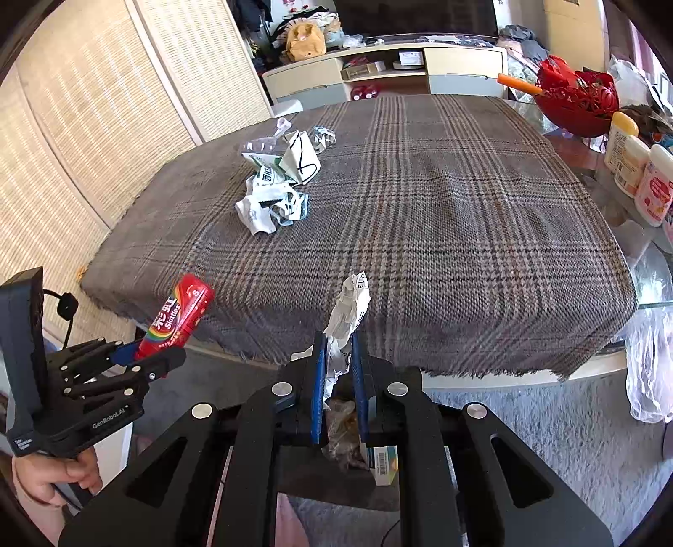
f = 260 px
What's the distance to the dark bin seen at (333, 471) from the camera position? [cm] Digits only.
34.1
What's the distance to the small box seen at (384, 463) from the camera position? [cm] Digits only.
32.0
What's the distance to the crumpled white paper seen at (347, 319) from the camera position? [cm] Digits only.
13.3
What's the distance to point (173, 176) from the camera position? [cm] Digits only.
55.0
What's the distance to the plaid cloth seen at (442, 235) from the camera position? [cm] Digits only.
20.8
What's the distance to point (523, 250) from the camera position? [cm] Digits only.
17.6
